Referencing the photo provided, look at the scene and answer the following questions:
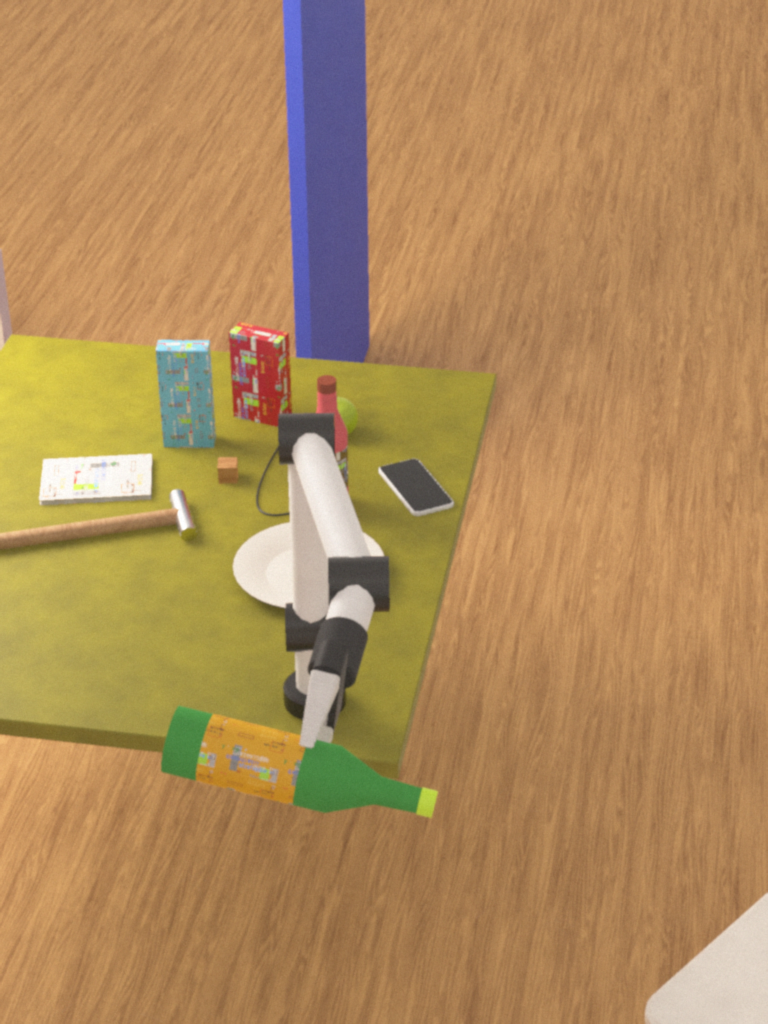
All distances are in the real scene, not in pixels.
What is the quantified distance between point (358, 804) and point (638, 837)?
148.0 centimetres

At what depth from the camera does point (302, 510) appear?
2.602 meters

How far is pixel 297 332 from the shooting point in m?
4.254

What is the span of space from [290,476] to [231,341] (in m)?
0.785

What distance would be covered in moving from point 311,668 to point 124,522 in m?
0.908

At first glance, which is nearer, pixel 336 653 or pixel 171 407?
pixel 336 653

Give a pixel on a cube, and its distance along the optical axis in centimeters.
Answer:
(227, 470), 323.0 centimeters

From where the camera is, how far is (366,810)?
3.621 meters

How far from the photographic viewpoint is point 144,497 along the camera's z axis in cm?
320.6

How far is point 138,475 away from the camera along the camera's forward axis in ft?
10.656

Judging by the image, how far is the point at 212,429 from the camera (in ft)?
10.873

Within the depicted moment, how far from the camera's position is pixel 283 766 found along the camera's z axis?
216.7 centimetres

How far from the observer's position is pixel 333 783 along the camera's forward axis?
2.164 metres

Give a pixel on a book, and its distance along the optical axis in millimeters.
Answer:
(96,479), 3239 millimeters

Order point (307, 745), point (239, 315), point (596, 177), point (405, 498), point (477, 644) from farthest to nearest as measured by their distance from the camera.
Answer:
point (596, 177) > point (239, 315) > point (477, 644) > point (405, 498) > point (307, 745)

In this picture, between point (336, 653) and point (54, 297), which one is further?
point (54, 297)

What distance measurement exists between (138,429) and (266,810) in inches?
29.56

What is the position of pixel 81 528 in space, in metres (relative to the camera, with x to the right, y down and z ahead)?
(-0.471, 0.026, 3.103)

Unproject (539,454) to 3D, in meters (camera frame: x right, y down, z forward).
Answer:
(0.359, -0.133, 4.609)
